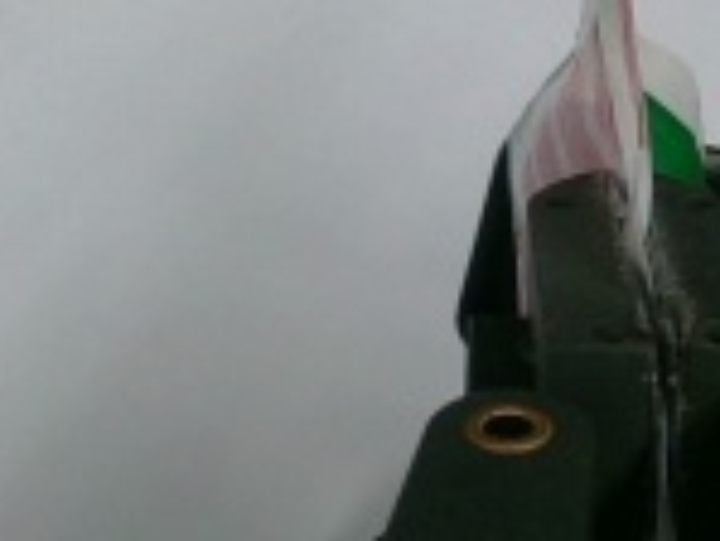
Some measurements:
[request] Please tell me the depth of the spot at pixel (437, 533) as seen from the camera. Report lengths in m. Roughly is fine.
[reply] 0.06
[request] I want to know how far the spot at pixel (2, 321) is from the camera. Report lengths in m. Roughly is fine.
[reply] 0.32
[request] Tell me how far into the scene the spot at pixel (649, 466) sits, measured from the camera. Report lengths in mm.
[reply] 81
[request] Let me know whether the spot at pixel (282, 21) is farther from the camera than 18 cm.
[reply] yep
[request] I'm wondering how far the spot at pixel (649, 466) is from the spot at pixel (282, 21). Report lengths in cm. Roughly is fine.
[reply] 32
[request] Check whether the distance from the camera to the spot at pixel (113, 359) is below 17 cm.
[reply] nope
